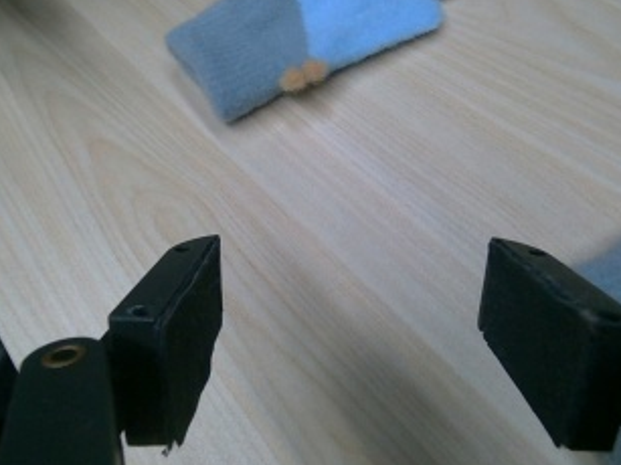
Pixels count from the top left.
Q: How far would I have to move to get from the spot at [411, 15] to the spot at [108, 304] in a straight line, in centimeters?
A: 17
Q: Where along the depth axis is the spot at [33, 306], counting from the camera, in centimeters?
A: 16
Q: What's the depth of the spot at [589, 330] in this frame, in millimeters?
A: 63
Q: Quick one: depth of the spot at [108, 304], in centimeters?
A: 16
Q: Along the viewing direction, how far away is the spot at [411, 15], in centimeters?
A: 18
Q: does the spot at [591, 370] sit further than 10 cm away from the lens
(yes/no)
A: No.
